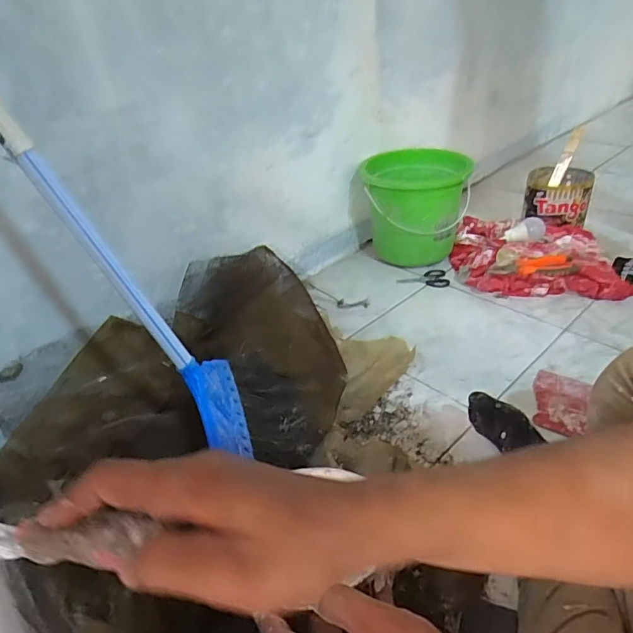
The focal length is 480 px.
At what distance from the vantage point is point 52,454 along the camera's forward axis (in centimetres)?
73.6

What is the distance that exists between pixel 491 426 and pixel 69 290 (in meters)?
0.70

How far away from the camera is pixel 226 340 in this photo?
105.1cm

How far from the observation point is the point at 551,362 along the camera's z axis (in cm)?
88.3

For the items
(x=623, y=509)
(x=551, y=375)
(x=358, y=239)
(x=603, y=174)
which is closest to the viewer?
(x=623, y=509)

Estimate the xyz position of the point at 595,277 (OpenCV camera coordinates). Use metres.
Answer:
(0.617, -0.087, 1.071)

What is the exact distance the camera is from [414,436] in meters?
0.76

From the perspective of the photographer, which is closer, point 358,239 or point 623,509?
point 623,509

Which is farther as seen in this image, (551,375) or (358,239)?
(358,239)

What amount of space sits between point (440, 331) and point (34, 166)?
0.77 metres

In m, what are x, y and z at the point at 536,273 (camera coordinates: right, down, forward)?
(0.489, -0.095, 1.077)

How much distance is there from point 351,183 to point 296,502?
43.31 inches

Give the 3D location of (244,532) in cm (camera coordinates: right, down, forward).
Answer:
(-3.2, 9.6, 21.4)

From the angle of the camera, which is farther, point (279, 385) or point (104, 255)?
point (279, 385)

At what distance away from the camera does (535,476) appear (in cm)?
28.6

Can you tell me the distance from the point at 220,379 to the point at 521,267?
77.6 cm

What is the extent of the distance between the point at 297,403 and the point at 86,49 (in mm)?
613

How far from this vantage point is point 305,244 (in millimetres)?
1199

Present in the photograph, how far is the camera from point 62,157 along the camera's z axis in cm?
75.2

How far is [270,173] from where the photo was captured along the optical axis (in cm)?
105.4

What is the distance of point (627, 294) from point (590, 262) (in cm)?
10.9

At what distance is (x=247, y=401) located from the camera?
66.0 centimetres

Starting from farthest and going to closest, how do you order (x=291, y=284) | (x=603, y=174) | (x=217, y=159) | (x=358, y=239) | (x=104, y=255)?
(x=603, y=174)
(x=358, y=239)
(x=291, y=284)
(x=217, y=159)
(x=104, y=255)
